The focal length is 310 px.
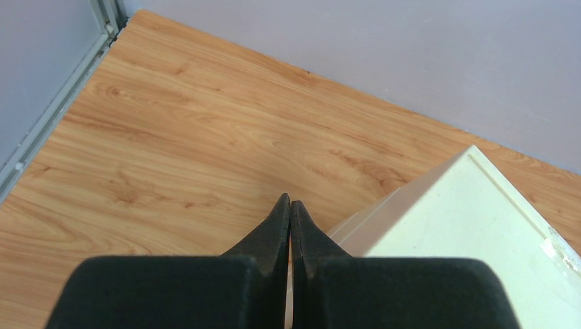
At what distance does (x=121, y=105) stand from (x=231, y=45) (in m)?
0.185

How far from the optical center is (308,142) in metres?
0.442

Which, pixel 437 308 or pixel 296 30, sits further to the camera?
pixel 296 30

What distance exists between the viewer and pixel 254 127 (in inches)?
16.92

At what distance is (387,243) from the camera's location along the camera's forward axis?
0.475 ft

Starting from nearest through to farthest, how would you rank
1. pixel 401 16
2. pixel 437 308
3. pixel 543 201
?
pixel 437 308
pixel 401 16
pixel 543 201

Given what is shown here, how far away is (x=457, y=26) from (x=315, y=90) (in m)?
0.208

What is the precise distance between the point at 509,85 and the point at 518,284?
0.383m

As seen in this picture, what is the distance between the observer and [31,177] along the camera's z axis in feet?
1.095

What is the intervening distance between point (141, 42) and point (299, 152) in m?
0.276

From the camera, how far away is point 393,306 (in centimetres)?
3.1

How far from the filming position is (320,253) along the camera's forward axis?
0.082 meters

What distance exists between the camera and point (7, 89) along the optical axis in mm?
345

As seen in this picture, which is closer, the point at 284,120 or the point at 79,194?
the point at 79,194

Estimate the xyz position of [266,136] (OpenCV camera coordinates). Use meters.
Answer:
(-0.034, -0.039, 0.429)

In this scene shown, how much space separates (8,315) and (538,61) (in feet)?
2.153

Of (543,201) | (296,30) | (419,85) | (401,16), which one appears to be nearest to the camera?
(401,16)

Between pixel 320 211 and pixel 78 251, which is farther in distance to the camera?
pixel 320 211

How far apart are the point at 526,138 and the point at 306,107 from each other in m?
0.387

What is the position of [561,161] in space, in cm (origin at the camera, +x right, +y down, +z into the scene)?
(49.6, -0.5, 54.6)

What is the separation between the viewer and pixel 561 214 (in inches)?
20.28

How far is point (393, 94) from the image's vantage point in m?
0.499

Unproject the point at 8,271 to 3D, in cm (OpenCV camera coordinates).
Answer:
(-27.4, 10.4, 29.6)
